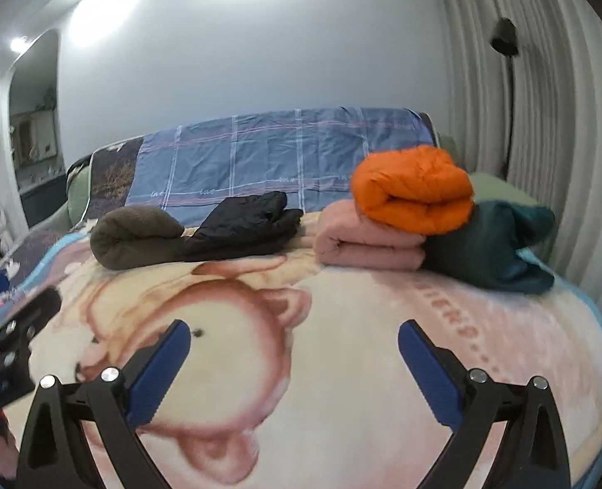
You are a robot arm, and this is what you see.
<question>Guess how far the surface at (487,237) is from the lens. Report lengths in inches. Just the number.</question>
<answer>12</answer>
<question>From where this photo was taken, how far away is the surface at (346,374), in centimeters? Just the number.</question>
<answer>25</answer>
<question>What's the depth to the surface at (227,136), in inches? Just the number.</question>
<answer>42</answer>
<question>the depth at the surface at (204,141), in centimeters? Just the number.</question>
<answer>108</answer>
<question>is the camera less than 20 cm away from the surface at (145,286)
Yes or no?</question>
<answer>No</answer>
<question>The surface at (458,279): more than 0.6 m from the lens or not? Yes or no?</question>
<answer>No</answer>
